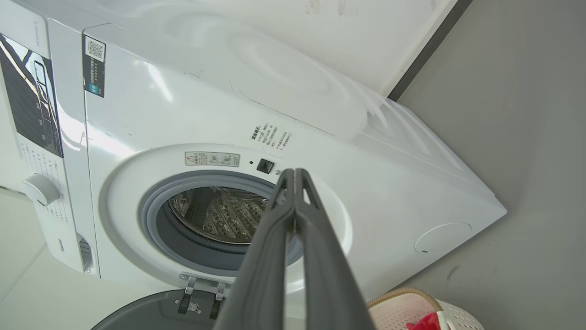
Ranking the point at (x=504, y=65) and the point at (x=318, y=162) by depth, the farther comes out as the point at (x=504, y=65).
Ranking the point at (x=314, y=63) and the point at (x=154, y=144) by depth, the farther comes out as the point at (x=314, y=63).
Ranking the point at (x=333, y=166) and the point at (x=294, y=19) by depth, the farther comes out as the point at (x=294, y=19).
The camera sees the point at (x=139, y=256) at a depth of 51 cm.
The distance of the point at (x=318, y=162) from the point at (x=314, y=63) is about 47 cm.
